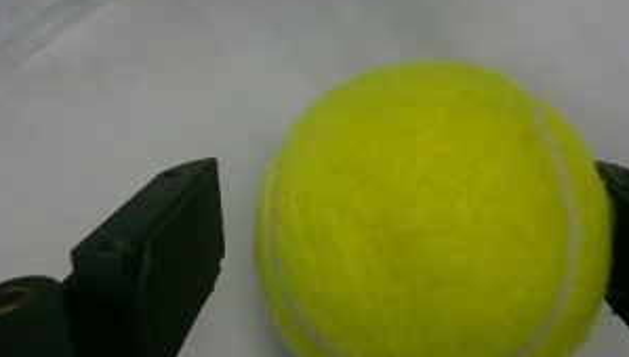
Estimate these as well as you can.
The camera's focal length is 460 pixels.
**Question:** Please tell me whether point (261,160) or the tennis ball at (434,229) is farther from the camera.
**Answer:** point (261,160)

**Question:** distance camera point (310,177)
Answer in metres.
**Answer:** 0.070

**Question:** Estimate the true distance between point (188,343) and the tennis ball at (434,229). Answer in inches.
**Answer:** 3.4

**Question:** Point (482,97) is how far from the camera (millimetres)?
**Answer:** 67

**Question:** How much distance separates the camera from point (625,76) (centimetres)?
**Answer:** 12.8

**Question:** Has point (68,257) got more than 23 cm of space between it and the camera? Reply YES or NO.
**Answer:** NO

